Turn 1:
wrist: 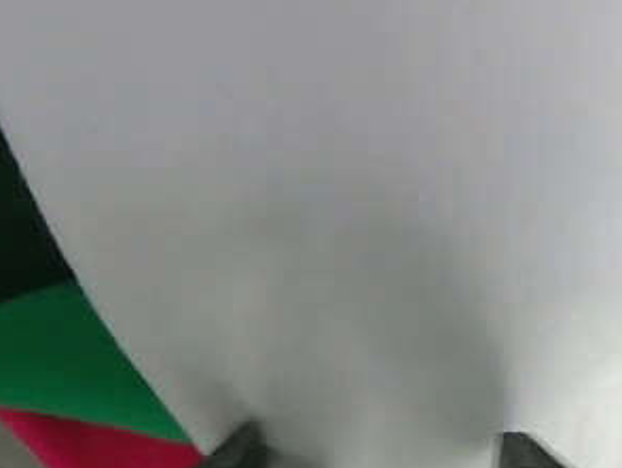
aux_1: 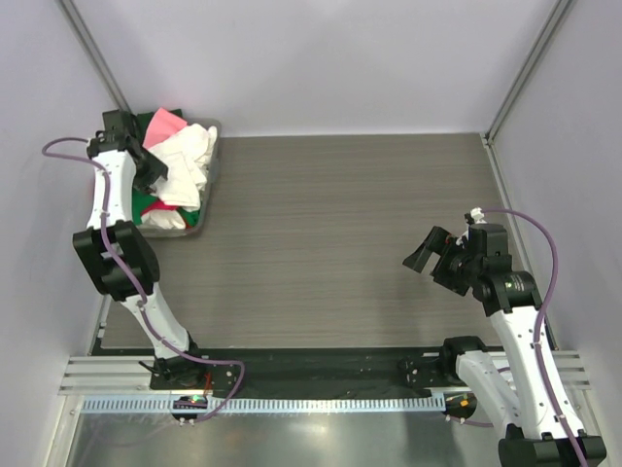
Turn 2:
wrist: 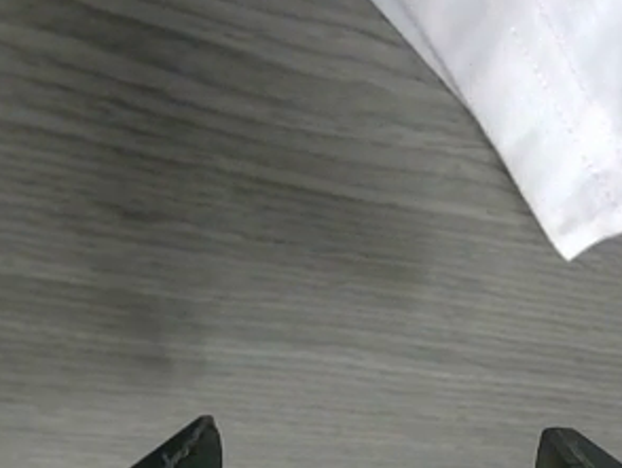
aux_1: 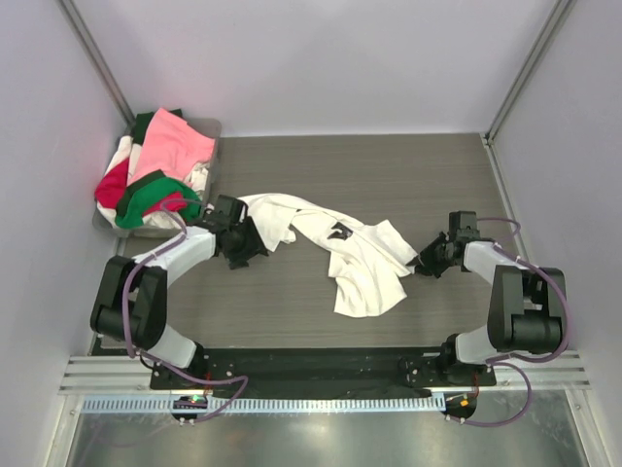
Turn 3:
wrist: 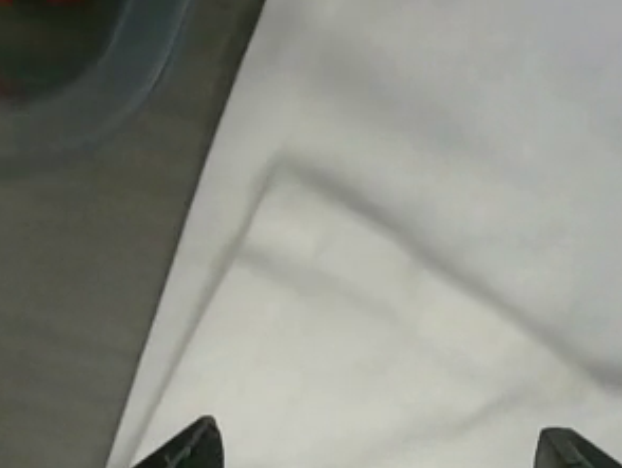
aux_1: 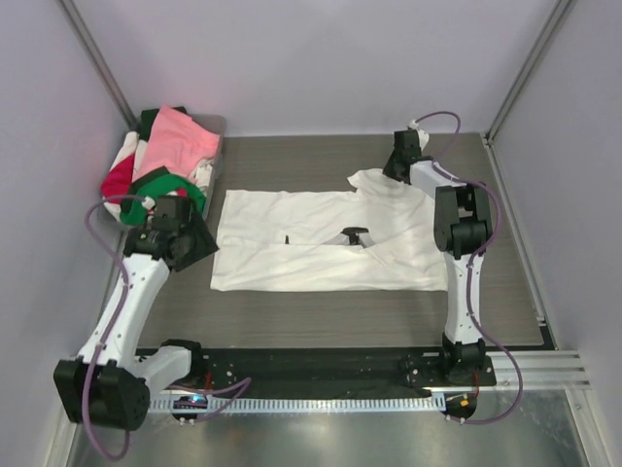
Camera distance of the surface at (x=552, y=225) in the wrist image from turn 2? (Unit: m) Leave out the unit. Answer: 0.162
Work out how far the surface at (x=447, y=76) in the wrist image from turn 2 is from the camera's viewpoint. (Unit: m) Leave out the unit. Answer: 0.152
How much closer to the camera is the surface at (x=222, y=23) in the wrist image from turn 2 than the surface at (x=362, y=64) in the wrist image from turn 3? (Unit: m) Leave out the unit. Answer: 0.142
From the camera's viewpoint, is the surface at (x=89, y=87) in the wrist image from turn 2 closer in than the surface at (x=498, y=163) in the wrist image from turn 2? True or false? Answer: true
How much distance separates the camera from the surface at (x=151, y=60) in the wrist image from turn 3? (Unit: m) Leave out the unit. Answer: 0.197
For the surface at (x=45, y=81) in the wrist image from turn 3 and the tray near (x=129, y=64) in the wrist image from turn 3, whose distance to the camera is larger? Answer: surface at (x=45, y=81) in the wrist image from turn 3
